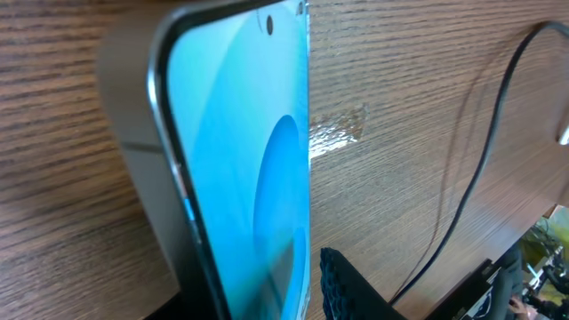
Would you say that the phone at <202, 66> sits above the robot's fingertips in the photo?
Yes
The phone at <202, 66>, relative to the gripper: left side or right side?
Left
